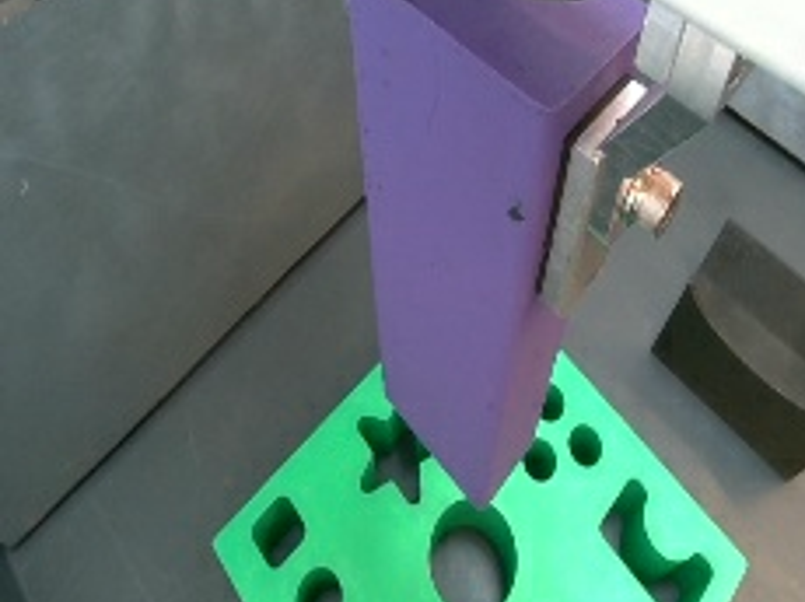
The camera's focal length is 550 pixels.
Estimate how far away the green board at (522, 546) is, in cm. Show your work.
Physical span ~ 30.8 cm
Edge pixels: (215, 546), (733, 546)
Apparent span = 733 - 215 = 518 px
Depth = focal length * physical span / apparent span = 550 * 30.8 / 518 = 32.7 cm
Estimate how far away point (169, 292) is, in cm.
39.9
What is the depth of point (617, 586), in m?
0.317
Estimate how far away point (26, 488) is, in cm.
35.7
